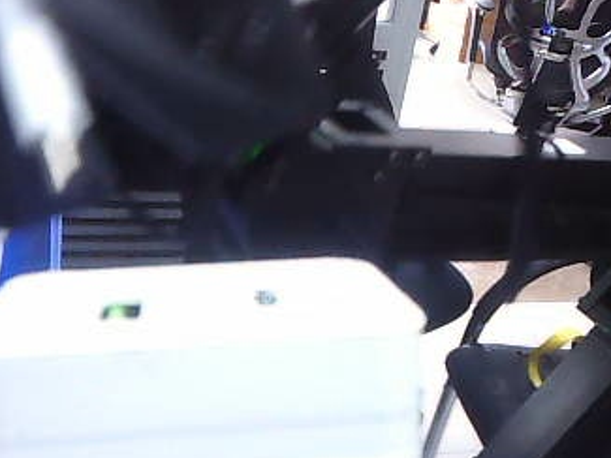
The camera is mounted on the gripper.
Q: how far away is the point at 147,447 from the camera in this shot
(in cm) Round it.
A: Approx. 8 cm
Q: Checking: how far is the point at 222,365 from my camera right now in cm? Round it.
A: Approx. 8 cm
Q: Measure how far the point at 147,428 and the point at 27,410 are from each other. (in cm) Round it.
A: Approx. 1 cm
